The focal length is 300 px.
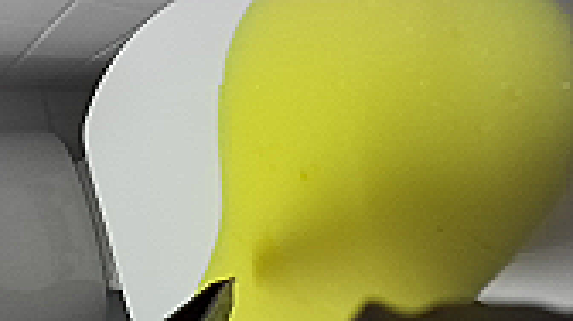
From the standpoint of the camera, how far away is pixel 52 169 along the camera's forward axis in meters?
0.363

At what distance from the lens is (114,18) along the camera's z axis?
0.338m

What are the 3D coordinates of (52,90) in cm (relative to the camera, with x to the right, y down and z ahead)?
(-41.3, -13.3, 54.2)

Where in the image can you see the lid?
(162, 172)

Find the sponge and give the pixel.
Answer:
[383, 155]

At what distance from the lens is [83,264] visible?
36.4cm

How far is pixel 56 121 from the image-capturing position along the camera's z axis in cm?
55.4

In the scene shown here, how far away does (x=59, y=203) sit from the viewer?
0.361 metres

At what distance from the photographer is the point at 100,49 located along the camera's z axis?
41.0cm

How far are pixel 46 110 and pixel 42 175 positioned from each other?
26.1cm

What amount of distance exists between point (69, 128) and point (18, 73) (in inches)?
5.76

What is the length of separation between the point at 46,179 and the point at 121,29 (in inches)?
8.06

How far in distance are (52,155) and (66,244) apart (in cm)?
11.1

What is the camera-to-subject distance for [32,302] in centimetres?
33.3

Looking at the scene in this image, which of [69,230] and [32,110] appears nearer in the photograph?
[69,230]

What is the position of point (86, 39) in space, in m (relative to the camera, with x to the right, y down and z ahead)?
(-0.241, -0.156, 0.372)

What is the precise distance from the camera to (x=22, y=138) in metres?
0.367
